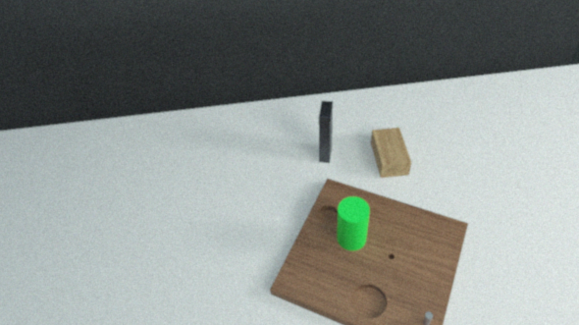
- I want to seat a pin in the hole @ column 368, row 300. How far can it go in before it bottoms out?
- 8 mm
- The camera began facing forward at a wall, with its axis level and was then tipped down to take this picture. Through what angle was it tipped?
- 49 degrees
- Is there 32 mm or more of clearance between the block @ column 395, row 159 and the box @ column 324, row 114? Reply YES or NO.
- YES
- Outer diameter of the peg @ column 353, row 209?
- 35 mm
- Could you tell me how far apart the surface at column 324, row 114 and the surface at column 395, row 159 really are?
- 117 mm
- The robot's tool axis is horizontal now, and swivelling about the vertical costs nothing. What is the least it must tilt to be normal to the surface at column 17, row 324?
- 90 degrees
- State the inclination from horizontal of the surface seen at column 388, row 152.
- 0 degrees
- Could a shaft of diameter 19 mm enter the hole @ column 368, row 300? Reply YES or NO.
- YES
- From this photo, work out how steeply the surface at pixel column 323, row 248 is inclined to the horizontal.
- 0 degrees
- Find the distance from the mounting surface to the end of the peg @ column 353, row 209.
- 60 mm
